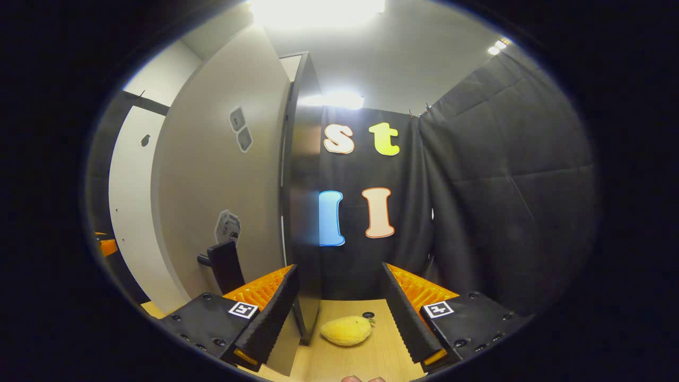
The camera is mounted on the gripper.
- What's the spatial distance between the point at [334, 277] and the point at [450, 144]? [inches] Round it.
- About 40 in apart.
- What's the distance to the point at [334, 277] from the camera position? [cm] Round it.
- Somewhere near 83 cm.
